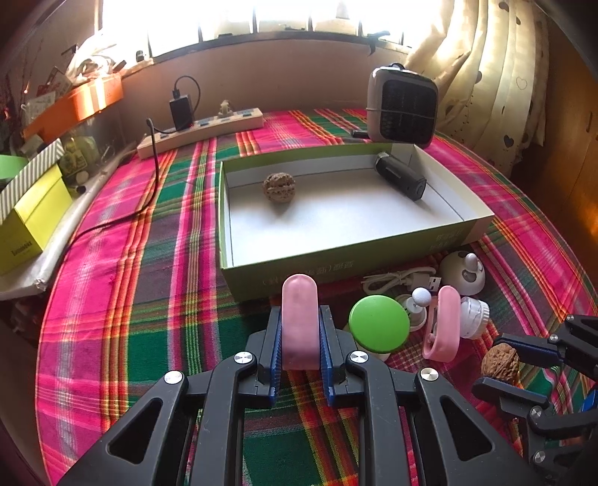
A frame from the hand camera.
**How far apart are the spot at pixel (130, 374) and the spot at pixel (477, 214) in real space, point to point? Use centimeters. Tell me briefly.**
Looks like 32.9cm.

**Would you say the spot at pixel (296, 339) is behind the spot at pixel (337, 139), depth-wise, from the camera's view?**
no

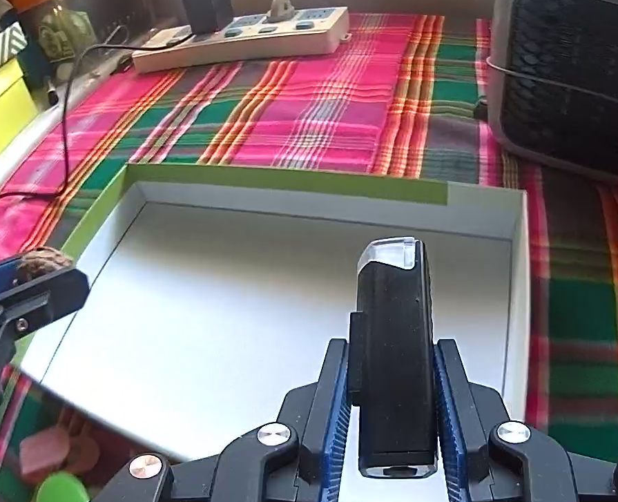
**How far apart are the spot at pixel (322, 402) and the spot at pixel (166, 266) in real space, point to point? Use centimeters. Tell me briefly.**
Looks like 17.6cm.

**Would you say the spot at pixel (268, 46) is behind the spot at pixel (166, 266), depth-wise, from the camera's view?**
yes

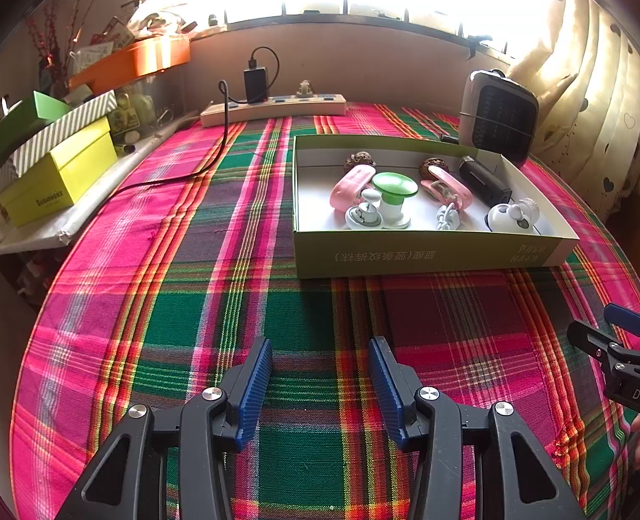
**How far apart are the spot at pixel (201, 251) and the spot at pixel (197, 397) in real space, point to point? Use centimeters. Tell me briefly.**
Looks like 12.2cm.

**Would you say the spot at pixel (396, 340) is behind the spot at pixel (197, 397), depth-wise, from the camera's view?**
yes

